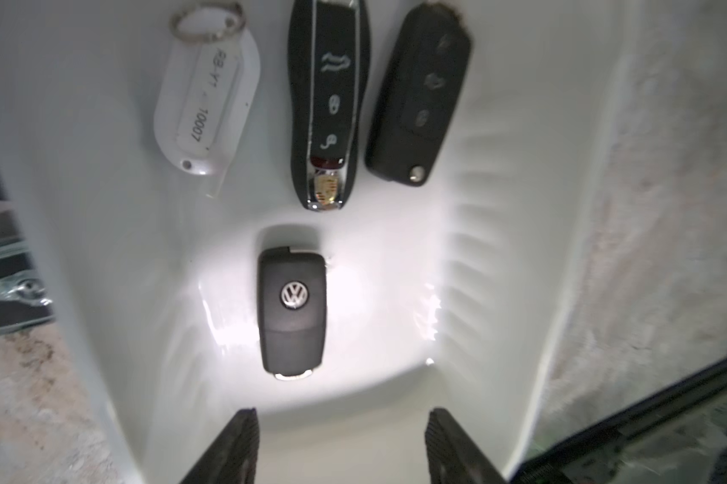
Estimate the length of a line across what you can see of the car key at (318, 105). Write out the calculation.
Real size ≈ 2.7 cm
Edge pixels: (292, 105), (360, 105)
Apparent size = 360 - 292 = 68 px
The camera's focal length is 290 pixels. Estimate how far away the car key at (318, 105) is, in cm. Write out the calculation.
Distance from the camera = focal length * real size / apparent size = 290 * 2.7 / 68 = 11.5 cm
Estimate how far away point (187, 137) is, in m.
0.121
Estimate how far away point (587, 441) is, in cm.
28.6
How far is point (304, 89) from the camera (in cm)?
11.1
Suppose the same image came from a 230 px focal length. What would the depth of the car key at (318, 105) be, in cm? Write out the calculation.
Distance from the camera = focal length * real size / apparent size = 230 * 2.7 / 68 = 9.1 cm
